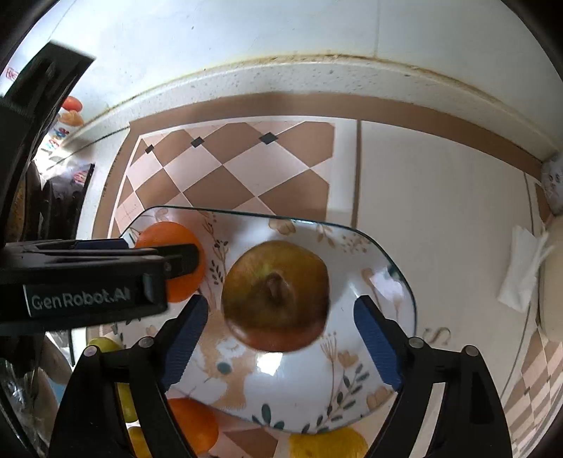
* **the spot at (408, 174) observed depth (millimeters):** 156
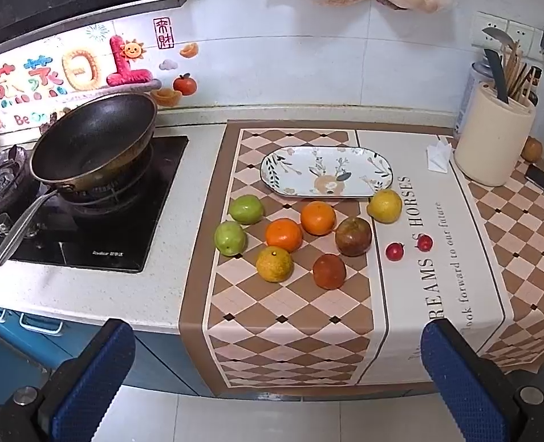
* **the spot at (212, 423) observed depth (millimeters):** 1077
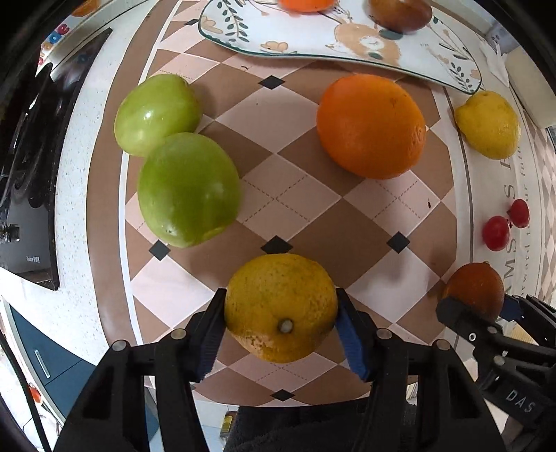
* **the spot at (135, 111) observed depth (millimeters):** 84
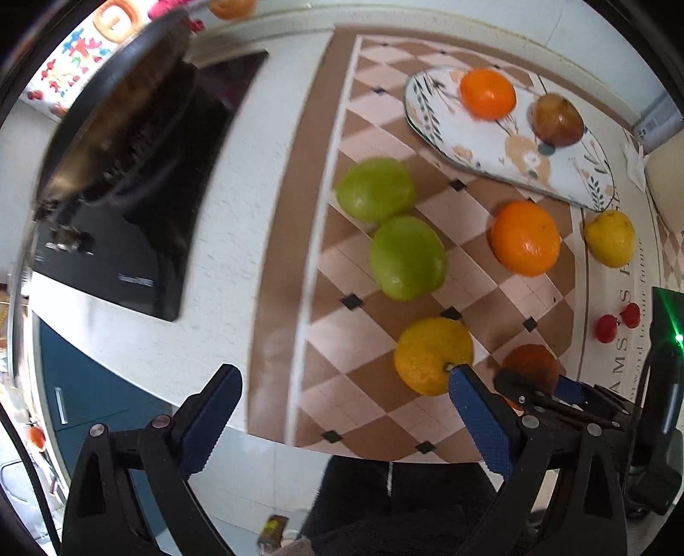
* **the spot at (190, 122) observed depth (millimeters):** 254
